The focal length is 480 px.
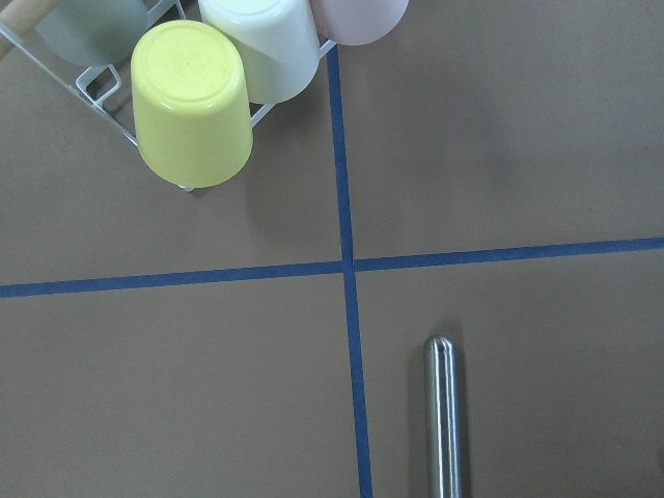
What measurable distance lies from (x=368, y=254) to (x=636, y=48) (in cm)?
29.3

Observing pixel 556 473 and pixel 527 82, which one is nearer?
pixel 556 473

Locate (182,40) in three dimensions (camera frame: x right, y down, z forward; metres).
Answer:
(-0.079, -0.110, 0.252)

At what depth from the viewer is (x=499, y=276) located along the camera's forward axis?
1.298ft

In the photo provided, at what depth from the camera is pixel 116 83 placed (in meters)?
0.407

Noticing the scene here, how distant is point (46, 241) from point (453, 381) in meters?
0.349

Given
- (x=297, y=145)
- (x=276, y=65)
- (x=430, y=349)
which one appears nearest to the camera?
(x=276, y=65)

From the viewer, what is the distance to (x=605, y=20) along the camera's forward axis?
16.35 inches

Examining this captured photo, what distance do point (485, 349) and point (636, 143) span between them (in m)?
0.216

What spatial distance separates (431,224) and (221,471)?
0.260 m

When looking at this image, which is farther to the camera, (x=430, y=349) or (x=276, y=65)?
(x=430, y=349)

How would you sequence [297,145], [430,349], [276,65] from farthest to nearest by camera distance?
[297,145] > [430,349] > [276,65]

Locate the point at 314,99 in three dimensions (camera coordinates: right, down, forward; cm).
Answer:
(-1.5, -13.0, 40.9)

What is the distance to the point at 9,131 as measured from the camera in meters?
0.407

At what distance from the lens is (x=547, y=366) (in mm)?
389

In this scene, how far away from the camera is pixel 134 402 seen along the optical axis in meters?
0.387

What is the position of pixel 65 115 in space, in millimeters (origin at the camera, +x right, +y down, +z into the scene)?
(-226, -115, 408)

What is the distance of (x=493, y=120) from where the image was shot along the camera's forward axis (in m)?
0.407

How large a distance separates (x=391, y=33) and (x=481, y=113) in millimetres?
104

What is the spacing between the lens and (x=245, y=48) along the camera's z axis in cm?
27.2

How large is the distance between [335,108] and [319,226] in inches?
4.01

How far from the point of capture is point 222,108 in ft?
0.843
